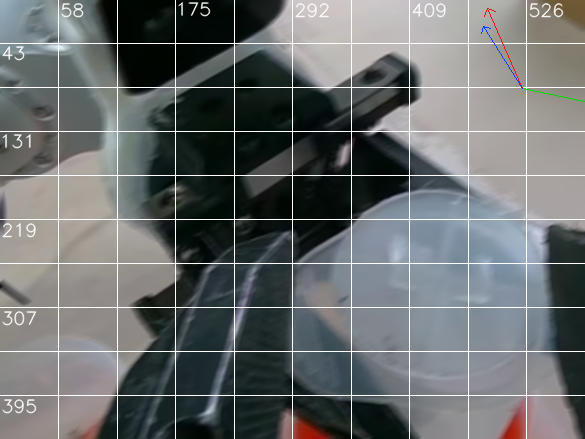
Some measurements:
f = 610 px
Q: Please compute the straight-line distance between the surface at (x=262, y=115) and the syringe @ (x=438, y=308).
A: approximately 6.2 cm
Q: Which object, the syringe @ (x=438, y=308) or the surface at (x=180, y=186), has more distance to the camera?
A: the surface at (x=180, y=186)
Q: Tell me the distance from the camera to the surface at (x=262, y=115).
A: approximately 14.3 cm
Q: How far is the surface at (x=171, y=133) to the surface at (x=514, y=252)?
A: approximately 8.2 cm
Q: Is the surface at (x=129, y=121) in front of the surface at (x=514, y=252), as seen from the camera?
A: no
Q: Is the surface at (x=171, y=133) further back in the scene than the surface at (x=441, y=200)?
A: yes
